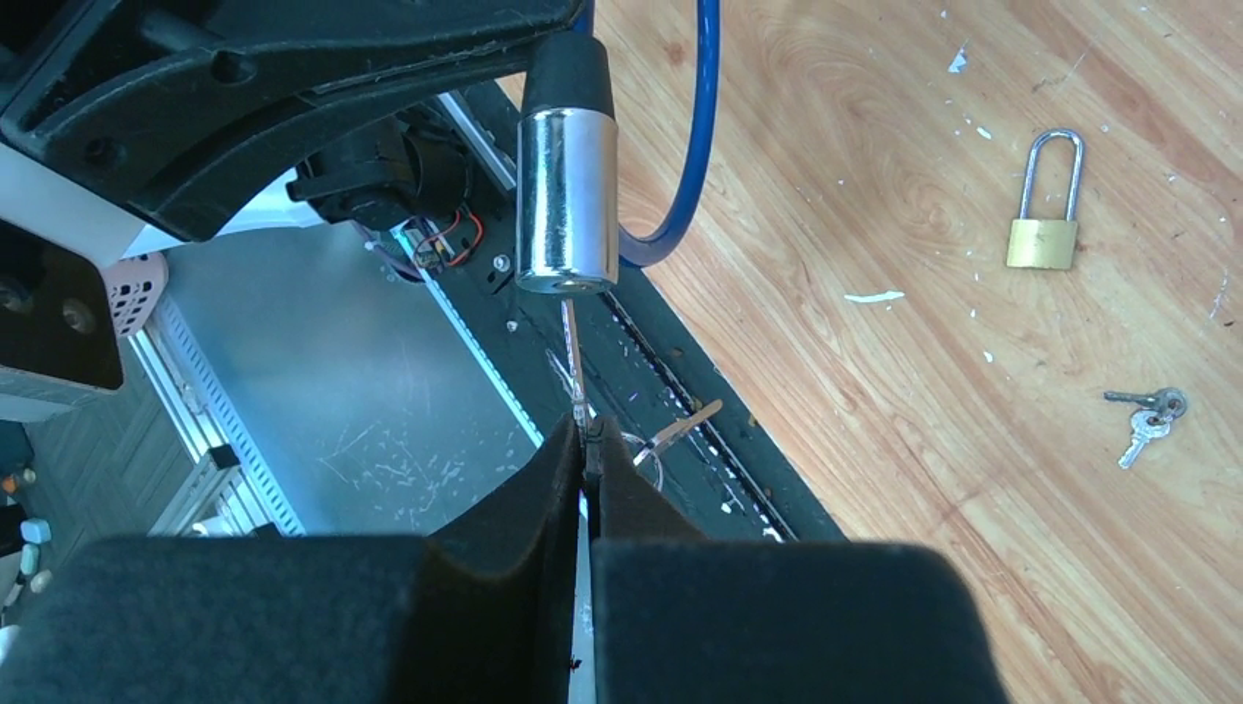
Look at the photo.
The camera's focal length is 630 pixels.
(1) If the picture were flipped upside down, would the thin silver key at (1145, 431) be above the chrome cylinder at (567, 135)?
Solution: Yes.
(2) Adding atmospheric haze in post, where far objects fade toward gray, which of the thin silver key at (1145, 431) or the chrome cylinder at (567, 135) would keep more of its original color?
Solution: The chrome cylinder.
(3) Reading the photo row by row from the bottom, which of the thin silver key at (1145, 431) or the chrome cylinder at (567, 135) would you reach first?
Solution: The thin silver key.
(4) Moving sideways, through which edge could the thin silver key at (1145, 431) leave the frame after the shorter trip: right or left?
Solution: Right.
(5) Loading items starting from the right side of the image, is the chrome cylinder at (567, 135) loaded before or after the thin silver key at (1145, 431)?
Solution: After.
